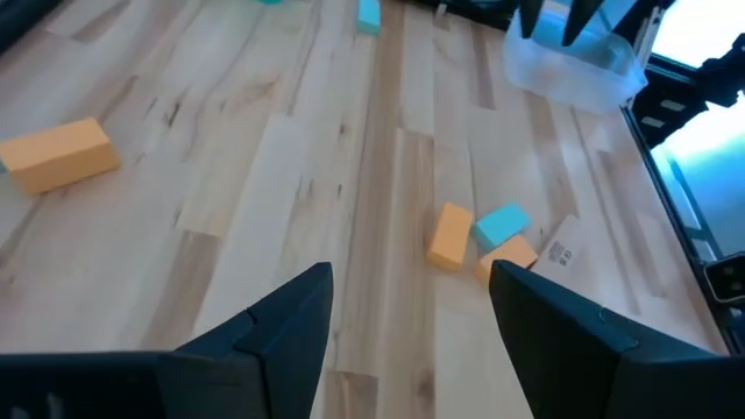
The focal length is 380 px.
The alignment correction needed for the orange block at (52, 157) in the gripper frame is 23.4 centimetres left and 0.4 centimetres up.
